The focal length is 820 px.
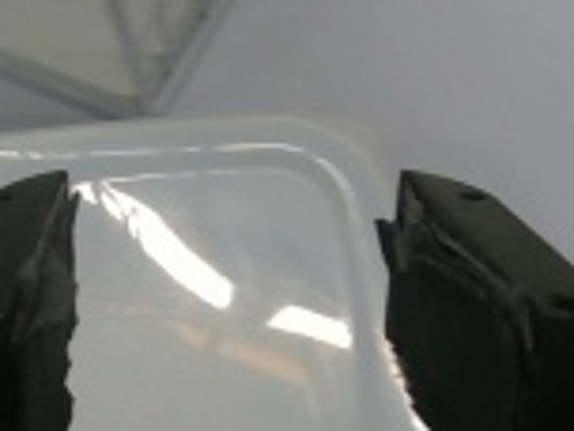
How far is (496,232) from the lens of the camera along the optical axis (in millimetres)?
89

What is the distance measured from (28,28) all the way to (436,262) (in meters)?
0.214

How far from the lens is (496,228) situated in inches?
3.56

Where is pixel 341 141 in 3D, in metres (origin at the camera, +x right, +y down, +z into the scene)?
(0.016, -0.024, 0.267)

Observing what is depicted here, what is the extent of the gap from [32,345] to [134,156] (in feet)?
0.644

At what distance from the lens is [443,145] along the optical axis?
266mm

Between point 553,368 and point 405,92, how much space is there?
205mm

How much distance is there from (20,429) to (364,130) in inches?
8.17

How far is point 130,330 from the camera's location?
0.244 metres

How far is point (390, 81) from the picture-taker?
0.900 feet

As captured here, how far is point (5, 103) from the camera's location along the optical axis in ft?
0.899

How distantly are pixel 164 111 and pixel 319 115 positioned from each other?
5.1 centimetres

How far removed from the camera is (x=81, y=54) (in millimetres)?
264

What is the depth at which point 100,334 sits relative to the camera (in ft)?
0.801

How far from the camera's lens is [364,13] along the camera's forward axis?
0.285 meters

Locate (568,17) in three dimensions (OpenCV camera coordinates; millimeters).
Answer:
(91, -65, 283)

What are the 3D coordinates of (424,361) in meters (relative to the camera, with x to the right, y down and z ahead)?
(0.015, 0.016, 0.096)

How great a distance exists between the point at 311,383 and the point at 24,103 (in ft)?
0.441
